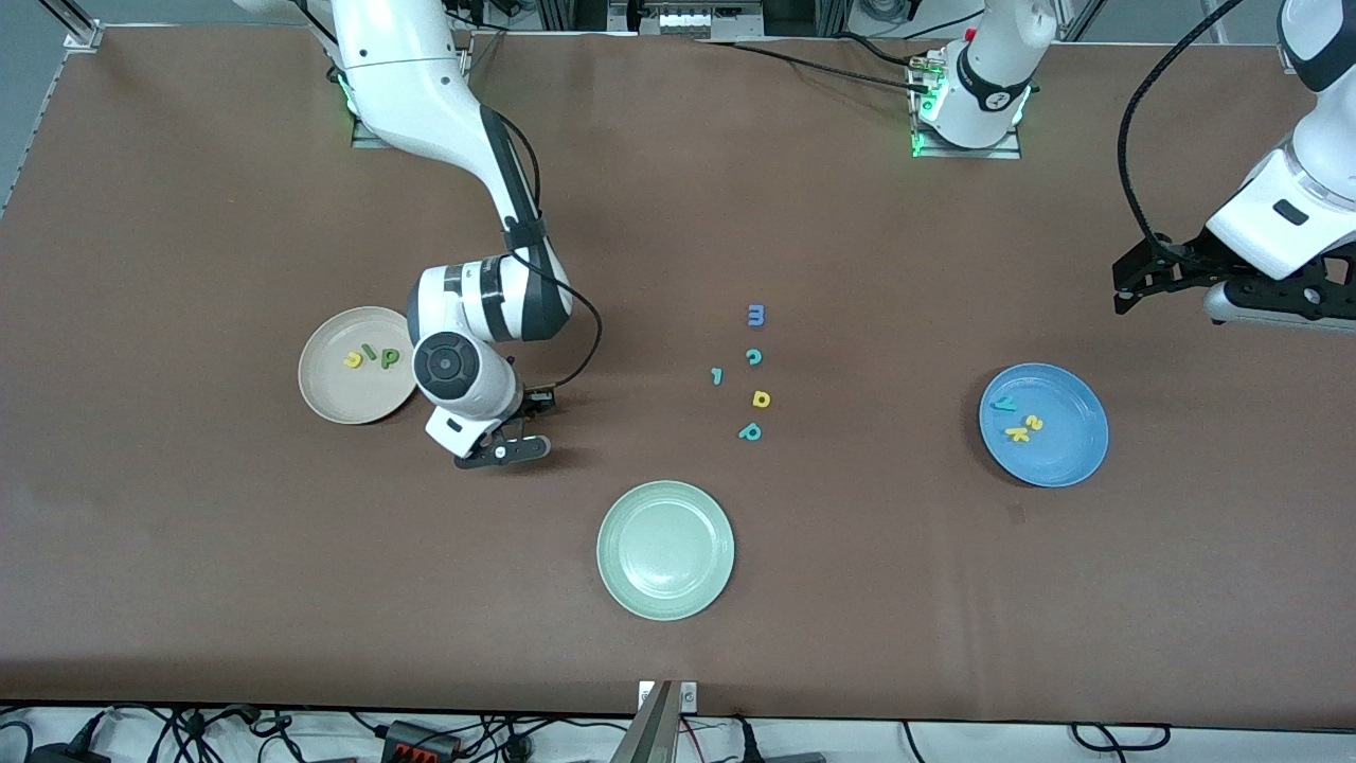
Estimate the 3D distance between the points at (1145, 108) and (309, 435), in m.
1.580
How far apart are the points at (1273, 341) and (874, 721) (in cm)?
90.6
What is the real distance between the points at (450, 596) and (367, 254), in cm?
60.0
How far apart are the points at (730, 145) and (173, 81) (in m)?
1.055
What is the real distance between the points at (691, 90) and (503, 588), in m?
0.938
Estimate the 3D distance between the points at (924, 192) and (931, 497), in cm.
54.5
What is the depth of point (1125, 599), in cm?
100.7
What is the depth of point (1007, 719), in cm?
95.9
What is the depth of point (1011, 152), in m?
1.261
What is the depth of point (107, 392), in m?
1.112
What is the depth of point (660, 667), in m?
0.980
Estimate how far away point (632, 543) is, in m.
1.029
